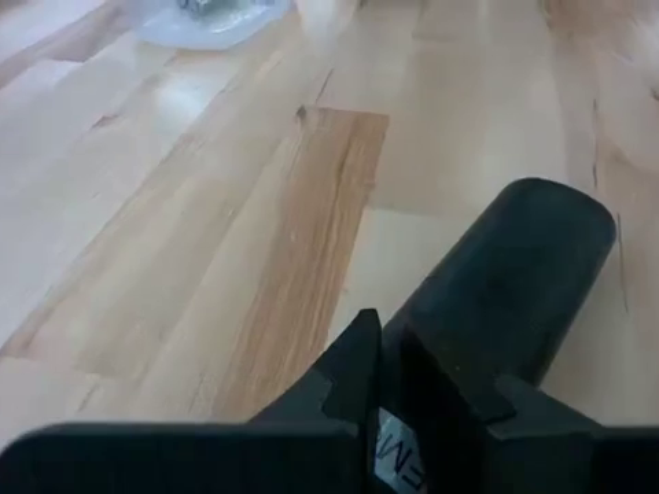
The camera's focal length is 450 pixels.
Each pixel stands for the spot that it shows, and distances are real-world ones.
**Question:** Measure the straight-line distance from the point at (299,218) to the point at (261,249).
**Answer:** Close to 0.8 in.

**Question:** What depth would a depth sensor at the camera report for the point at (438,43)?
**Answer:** It's about 11.4 in away.

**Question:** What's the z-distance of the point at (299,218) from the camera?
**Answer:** The depth is 6.7 in.

